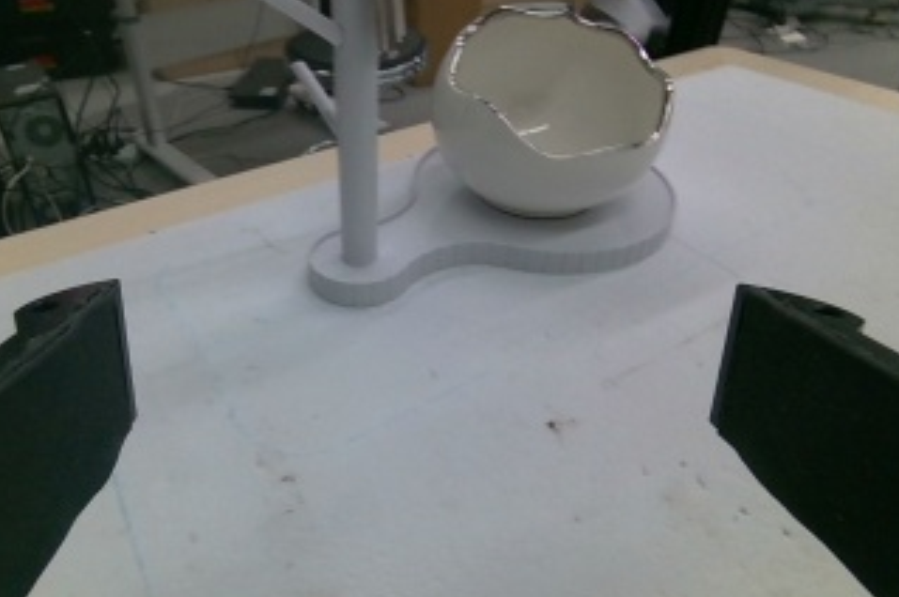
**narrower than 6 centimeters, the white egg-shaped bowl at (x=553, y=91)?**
no

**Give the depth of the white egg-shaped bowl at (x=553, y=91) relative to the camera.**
40.1 centimeters

